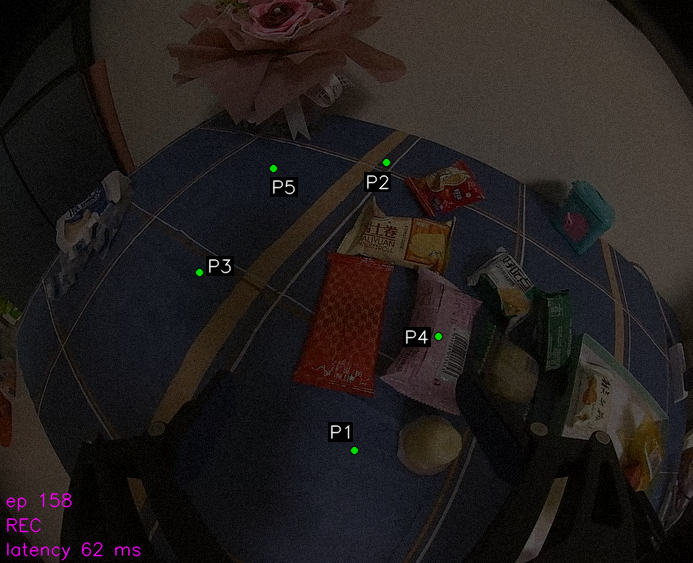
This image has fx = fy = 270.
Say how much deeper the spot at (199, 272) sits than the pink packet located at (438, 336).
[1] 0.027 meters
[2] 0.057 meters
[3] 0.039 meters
2
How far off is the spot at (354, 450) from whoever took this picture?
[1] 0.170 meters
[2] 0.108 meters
1
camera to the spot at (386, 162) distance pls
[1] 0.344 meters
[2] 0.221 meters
1
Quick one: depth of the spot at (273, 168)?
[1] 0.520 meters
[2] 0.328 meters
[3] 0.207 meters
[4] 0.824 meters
2
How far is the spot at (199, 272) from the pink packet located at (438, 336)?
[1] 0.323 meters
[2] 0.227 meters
2
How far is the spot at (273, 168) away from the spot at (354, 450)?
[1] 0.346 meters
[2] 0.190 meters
1
